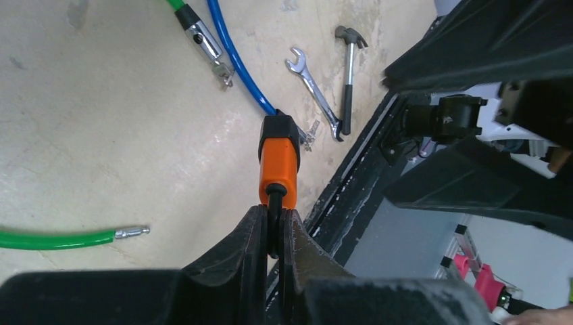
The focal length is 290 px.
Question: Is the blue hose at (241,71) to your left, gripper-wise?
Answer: yes

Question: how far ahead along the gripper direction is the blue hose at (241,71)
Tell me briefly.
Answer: Roughly 229 mm.

